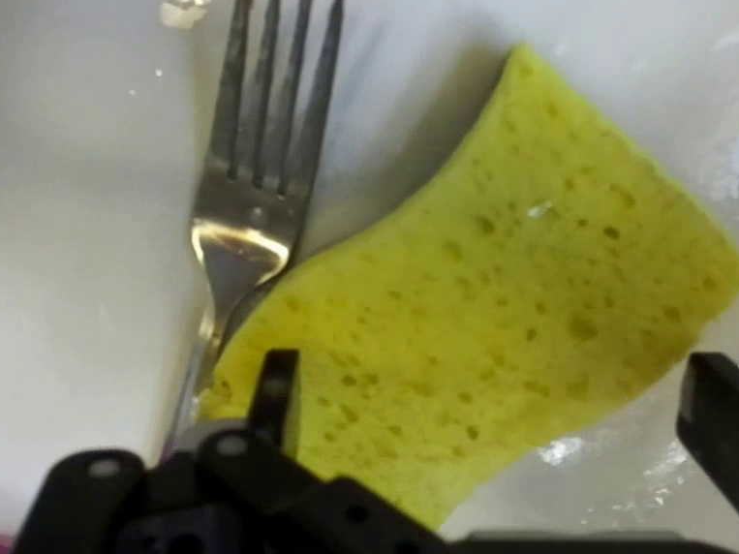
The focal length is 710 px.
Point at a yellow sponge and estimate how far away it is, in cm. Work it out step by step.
Location: (497, 315)
Edges: (370, 228), (570, 430)
Apparent size = √((570 - 370)² + (430 - 228)²) = 284 px
Actual size ≈ 6.9 cm
Distance = focal length × actual size / apparent size = 710 × 6.9 / 284 = 17.2 cm
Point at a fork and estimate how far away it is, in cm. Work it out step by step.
Location: (260, 165)
Edges: (194, 203), (302, 225)
Apparent size = √((302 - 194)² + (225 - 203)²) = 110 px
Actual size ≈ 2.7 cm
Distance = focal length × actual size / apparent size = 710 × 2.7 / 110 = 17.4 cm
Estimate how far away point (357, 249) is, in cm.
16.9
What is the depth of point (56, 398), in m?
0.193
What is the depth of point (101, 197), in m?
0.175
